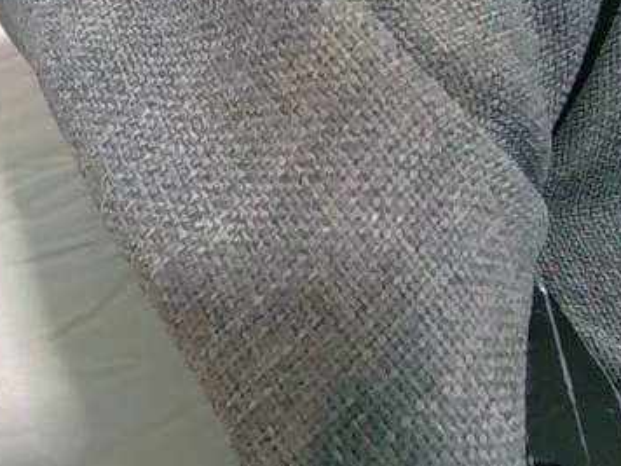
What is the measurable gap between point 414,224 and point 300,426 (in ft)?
0.064

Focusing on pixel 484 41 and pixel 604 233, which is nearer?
pixel 484 41

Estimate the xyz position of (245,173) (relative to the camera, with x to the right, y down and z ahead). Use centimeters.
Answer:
(-0.6, -0.6, 6.7)

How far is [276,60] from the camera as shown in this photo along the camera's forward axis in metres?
0.068

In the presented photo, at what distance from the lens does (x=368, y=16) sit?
0.219 feet

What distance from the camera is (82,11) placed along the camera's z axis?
8.3cm

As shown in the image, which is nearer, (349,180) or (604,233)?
(349,180)

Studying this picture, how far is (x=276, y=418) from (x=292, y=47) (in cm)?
3.4

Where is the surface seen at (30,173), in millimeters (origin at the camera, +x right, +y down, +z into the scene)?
(-98, -21, 259)

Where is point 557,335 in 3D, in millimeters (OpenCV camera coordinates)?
(26, 11, 73)

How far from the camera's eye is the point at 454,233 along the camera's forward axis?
2.42 inches

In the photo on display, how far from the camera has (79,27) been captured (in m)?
0.082

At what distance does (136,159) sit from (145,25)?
1.6 cm

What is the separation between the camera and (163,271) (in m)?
0.068

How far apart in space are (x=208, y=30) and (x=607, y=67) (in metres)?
0.047

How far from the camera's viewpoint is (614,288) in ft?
0.296

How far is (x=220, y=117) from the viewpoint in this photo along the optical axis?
0.230ft

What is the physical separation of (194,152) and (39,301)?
18.5 cm

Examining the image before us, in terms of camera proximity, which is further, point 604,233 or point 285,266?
point 604,233

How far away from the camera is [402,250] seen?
0.199 ft
